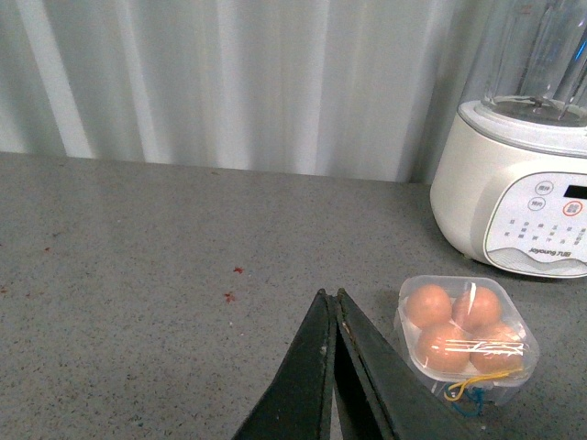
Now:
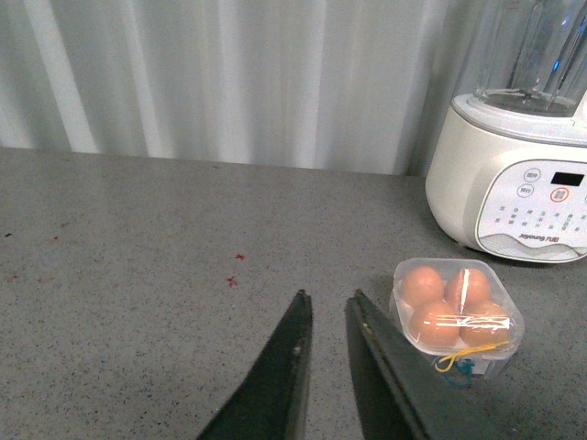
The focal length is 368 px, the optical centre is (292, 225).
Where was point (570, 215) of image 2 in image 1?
[583, 230]
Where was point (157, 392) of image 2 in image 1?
[148, 421]
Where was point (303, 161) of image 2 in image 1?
[303, 168]
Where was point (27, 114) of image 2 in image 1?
[21, 117]
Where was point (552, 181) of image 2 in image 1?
[565, 195]
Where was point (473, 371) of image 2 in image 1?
[484, 398]
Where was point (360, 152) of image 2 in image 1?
[363, 158]
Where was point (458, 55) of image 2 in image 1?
[464, 60]
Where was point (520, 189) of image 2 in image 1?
[531, 202]
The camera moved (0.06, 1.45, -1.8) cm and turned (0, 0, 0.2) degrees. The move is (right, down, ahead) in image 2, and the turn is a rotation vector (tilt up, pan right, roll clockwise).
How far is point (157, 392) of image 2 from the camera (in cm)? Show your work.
Same point in image 1: (148, 421)
Lens distortion: small
Corrected for the turn = (148, 421) rotated by (0, 0, -0.2) degrees = (149, 422)
Shift in y = 422 - 392 = 30 px
Pixels from centre = 422 - 225 = 197 px
Depth = (focal length * move down - pixels from centre * move ahead) / shift = (368 * 1.45 - 197 * (-1.8)) / 30 = (533.6 - (-354.6)) / 30 = 888.2 / 30 = 29.6 cm
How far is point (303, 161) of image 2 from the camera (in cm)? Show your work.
Same point in image 1: (303, 168)
Lens distortion: small
Corrected for the turn = (303, 168) rotated by (0, 0, -0.2) degrees = (303, 168)
Shift in y = 168 - 161 = 7 px, too small to triangulate
Estimated depth ~ 71.8 cm
